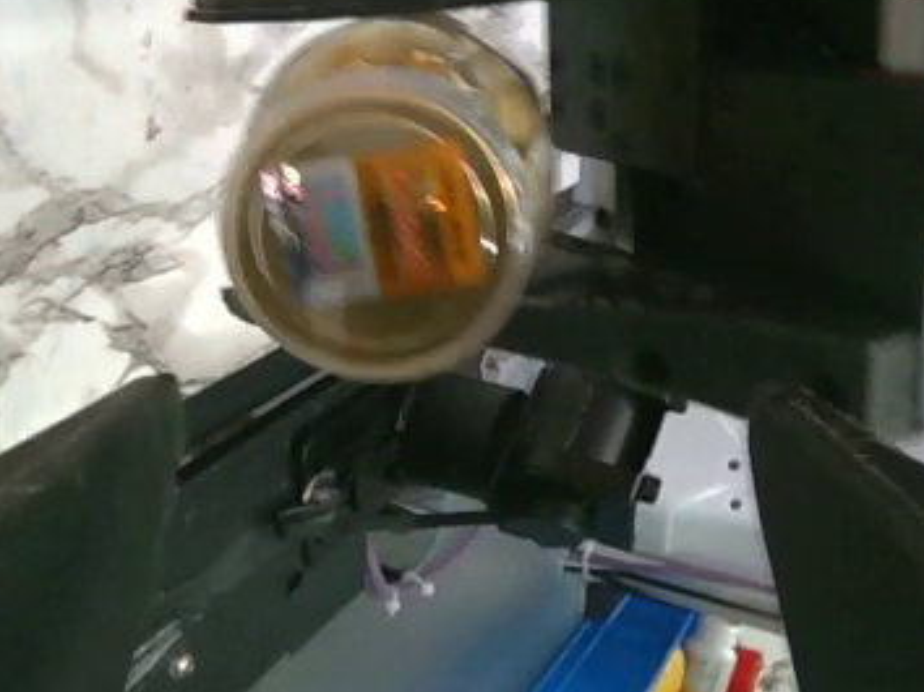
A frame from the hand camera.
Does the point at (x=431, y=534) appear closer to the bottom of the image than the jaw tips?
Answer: Yes.
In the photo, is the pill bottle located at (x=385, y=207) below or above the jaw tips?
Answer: Above.
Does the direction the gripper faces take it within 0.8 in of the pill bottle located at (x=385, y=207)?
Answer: No.
